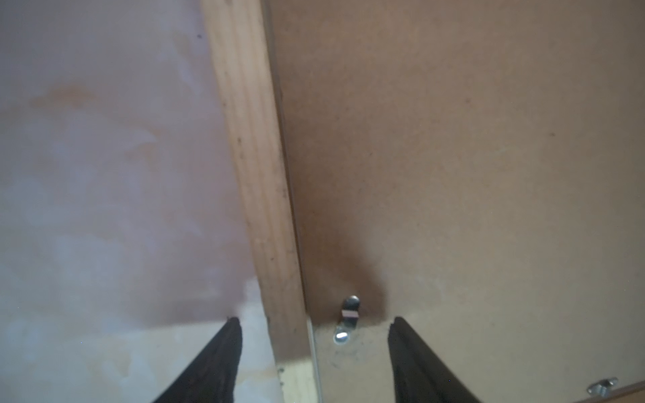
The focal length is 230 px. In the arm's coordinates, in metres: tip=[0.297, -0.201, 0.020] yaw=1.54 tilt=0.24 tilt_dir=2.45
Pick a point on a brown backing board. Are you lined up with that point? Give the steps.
Brown backing board: at (454, 157)
Where the gripper would land: (307, 307)
Gap right in the picture ≈ 0.064 m
Gap up in the picture ≈ 0.065 m
Picture right, in the arm's axes = (cos(yaw), sin(yaw)) = (cos(1.54), sin(1.54)) = (0.031, 1.000)
Picture up, in the arm's axes = (-sin(yaw), cos(yaw)) = (-1.000, 0.031)
Move = gap right * picture right + gap up * picture up = 0.064 * (0.031, 1.000) + 0.065 * (-1.000, 0.031) = (-0.063, 0.066) m
Target = tip + move = (0.297, -0.201) + (-0.063, 0.066) = (0.234, -0.135) m
Distance to move = sqrt((-0.063)^2 + 0.066^2) = 0.091 m
Lined up (within 0.02 m)? 0.091 >= 0.02, so no
